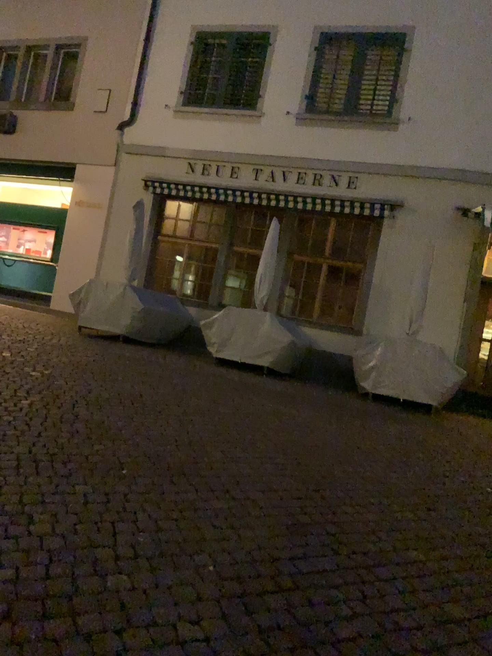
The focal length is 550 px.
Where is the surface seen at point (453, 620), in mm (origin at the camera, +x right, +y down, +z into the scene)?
(903, 1296, 2363)

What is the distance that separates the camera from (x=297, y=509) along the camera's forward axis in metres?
3.23

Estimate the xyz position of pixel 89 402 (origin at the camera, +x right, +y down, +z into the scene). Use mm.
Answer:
(-1307, 685, 4586)

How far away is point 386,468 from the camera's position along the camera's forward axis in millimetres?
4316

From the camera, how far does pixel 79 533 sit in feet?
8.22

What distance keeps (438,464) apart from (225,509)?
2446 mm

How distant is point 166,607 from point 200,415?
112 inches

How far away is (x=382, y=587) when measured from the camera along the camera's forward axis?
252 cm

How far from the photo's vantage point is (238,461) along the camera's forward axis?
3.92 meters

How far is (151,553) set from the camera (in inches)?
96.6

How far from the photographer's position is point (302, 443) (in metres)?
4.64

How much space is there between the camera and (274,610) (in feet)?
7.20

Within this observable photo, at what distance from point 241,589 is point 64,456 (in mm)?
1560

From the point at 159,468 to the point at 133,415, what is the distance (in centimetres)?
111

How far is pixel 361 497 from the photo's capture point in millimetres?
3619

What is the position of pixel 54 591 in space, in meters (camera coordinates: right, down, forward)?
(-0.72, 1.01, 2.04)
